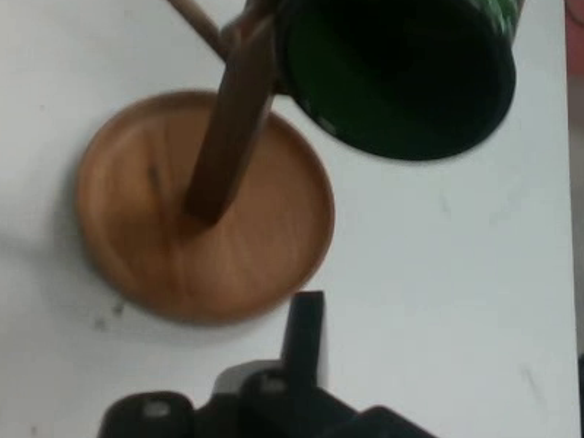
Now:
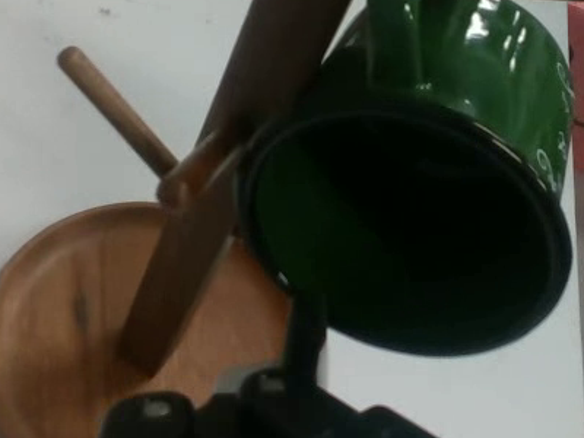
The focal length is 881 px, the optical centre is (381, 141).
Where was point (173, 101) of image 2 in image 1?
[214, 7]
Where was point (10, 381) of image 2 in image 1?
[104, 228]
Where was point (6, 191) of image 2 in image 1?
[84, 84]
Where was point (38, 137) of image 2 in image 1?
[105, 40]
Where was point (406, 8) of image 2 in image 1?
out of view
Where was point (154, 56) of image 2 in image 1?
out of view
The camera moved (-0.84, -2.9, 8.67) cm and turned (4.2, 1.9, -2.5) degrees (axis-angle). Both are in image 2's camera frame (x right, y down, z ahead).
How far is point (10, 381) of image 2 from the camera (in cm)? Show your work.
Match in image 1: (104, 228)
Lens distortion: small
Corrected for the turn = (104, 228) rotated by (-4.2, -1.9, 2.5) degrees = (64, 282)
Shift in y = 282 - 381 = -99 px
Pixels from centre = 282 - 141 = 141 px
Depth = (focal length · move down - pixels from centre · move ahead) / shift = (881 · (-2.9) - 141 · 8.67) / (-99) = (-2554.9 - 1222.47) / (-99) = -3777.37 / (-99) = 38.2 cm
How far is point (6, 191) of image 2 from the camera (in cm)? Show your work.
Match in image 1: (84, 84)
Lens distortion: small
Corrected for the turn = (84, 84) rotated by (-4.2, -1.9, 2.5) degrees = (53, 135)
Shift in y = 135 - 191 = -56 px
Pixels from centre = 135 - 141 = -6 px
Depth = (focal length · move down - pixels from centre · move ahead) / shift = (881 · (-2.9) - (-6) · 8.67) / (-56) = (-2554.9 - (-52.02)) / (-56) = -2502.88 / (-56) = 44.7 cm
